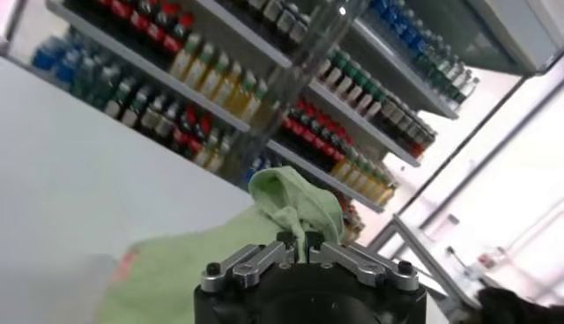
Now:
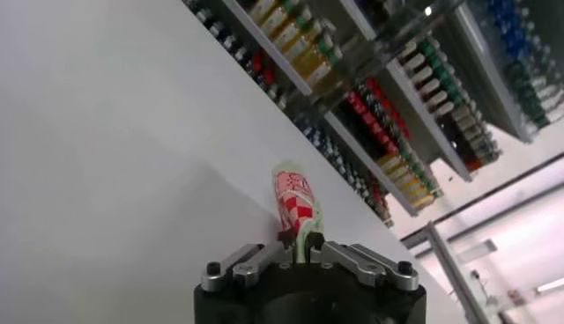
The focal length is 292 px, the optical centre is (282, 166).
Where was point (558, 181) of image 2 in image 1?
[497, 142]
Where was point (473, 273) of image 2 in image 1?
[448, 249]
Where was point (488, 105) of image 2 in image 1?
[412, 95]
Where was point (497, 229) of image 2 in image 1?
[463, 199]
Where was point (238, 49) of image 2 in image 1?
[169, 106]
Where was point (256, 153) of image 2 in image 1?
[162, 223]
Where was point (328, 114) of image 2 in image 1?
[269, 142]
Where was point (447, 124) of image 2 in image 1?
[381, 122]
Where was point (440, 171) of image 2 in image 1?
[391, 164]
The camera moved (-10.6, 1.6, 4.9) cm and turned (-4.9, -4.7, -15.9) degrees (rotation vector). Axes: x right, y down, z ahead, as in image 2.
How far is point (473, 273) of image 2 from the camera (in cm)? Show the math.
Same point in image 1: (448, 249)
Lens distortion: small
Corrected for the turn = (448, 249) rotated by (4.9, 4.7, 15.9) degrees = (449, 272)
Shift in x = 449 − 473 = -24 px
Pixels from centre = 449 − 282 = 167 px
Depth = (focal length × move right − pixels from centre × move ahead) / shift = (292 × (-10.6) − 167 × 4.9) / (-24) = (-3095.2 − 818.3) / (-24) = -3913.5 / (-24) = 163.1 cm
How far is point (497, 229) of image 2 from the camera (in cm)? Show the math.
Same point in image 1: (463, 199)
Lens distortion: small
Corrected for the turn = (463, 199) rotated by (4.9, 4.7, 15.9) degrees = (481, 229)
Shift in x = 481 − 497 = -16 px
Pixels from centre = 481 − 282 = 199 px
Depth = (focal length × move right − pixels from centre × move ahead) / shift = (292 × (-10.6) − 199 × 4.9) / (-16) = (-3095.2 − 975.1) / (-16) = -4070.3 / (-16) = 254.4 cm
